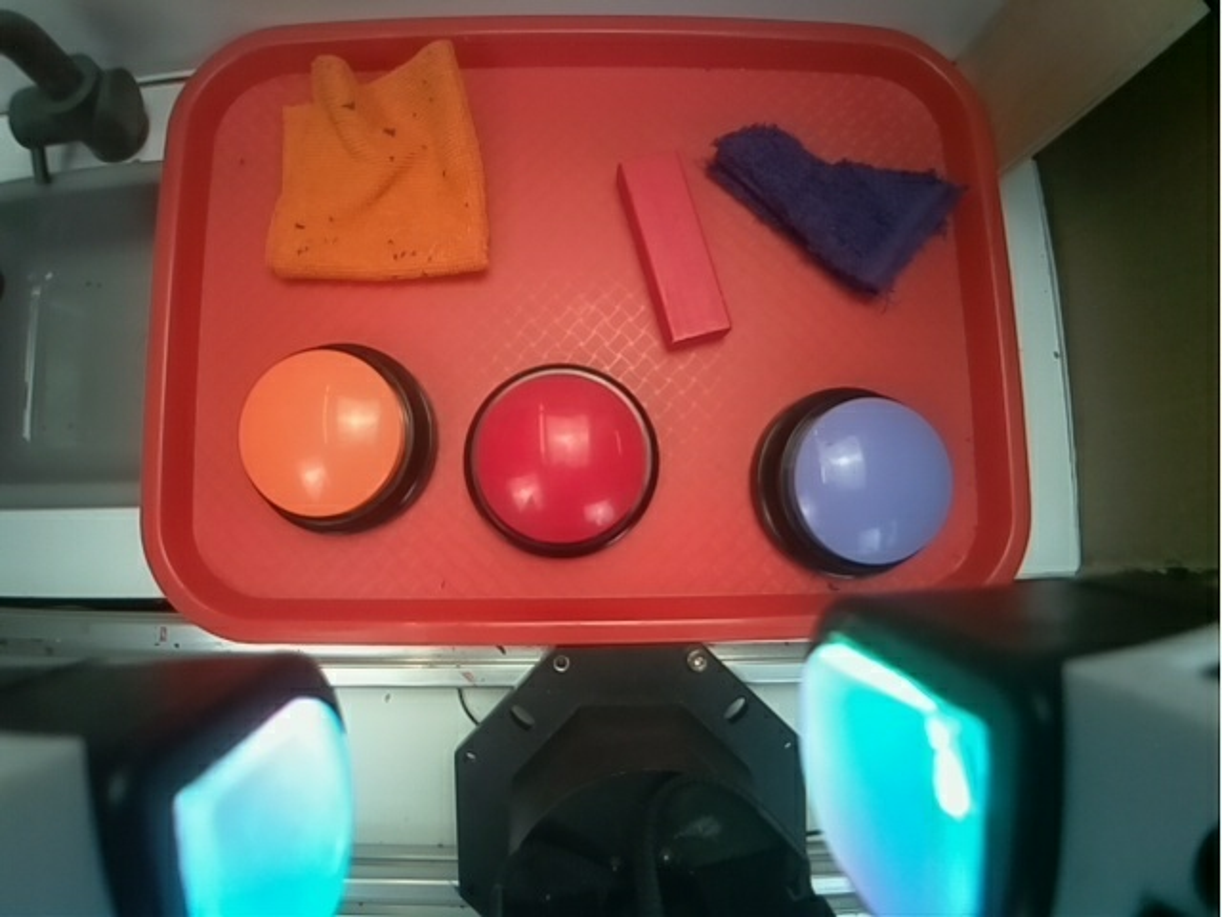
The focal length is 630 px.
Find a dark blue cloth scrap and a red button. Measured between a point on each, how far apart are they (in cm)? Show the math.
Dark blue cloth scrap: pixel (841, 205), depth: about 29.1 cm
Red button: pixel (566, 461), depth: about 26.3 cm
Gap across the image: about 17.7 cm
Depth gap = 29.1 - 26.3 = 2.8 cm
Distance = sqrt(gap across the image^2 + depth gap^2) = sqrt(17.7^2 + 2.8^2) = 17.9 cm
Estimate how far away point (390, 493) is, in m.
0.273
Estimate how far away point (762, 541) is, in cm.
29.5
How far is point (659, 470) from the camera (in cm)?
29.5
